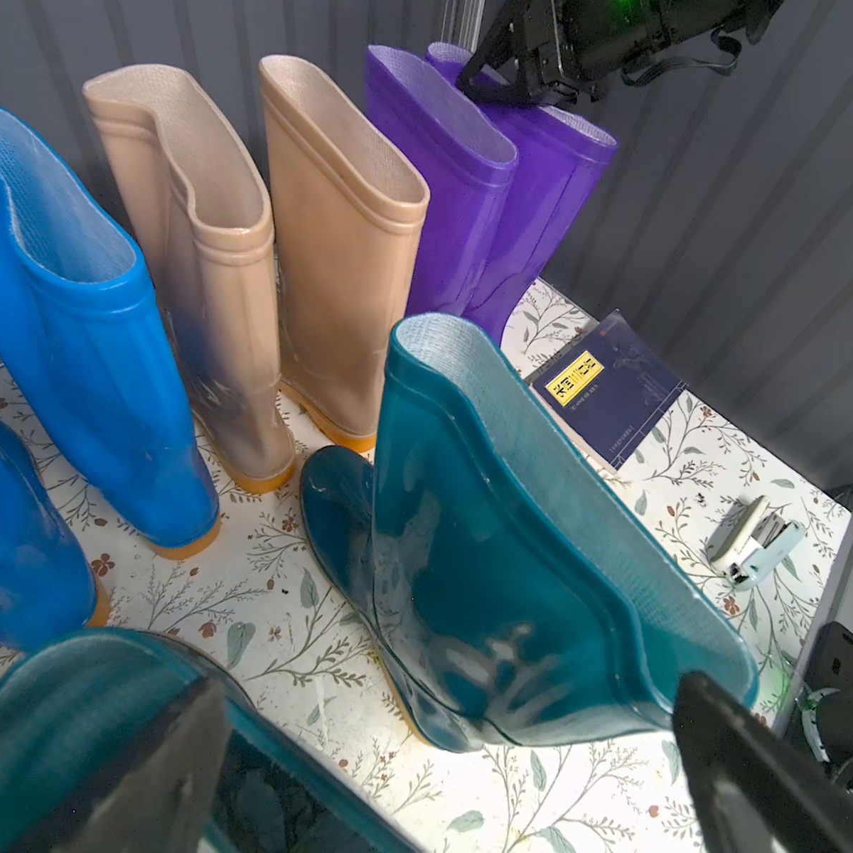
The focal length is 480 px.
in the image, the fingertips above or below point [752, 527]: Below.
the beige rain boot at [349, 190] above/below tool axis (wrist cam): Up by 3 inches.
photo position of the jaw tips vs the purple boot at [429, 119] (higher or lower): Lower.
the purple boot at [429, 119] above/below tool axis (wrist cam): Up by 4 inches.
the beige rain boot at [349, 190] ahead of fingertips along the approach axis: 9 inches.
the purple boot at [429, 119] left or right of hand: Left.
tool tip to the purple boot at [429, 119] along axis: 12 inches.
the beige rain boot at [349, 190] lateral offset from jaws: Left by 2 inches.
